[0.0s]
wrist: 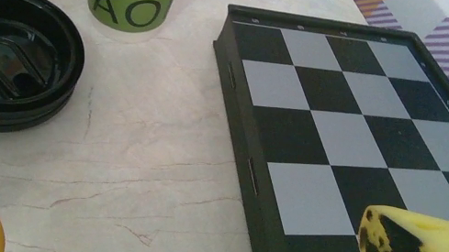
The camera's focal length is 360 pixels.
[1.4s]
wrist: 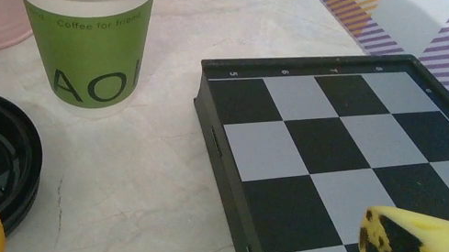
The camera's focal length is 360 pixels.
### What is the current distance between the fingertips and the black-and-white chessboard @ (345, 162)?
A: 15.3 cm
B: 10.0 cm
A: 15.3 cm

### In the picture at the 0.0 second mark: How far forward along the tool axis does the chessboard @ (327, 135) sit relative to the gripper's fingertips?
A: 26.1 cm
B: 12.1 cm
B: 12.1 cm

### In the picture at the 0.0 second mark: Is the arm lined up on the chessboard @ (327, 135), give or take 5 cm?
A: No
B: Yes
A: No

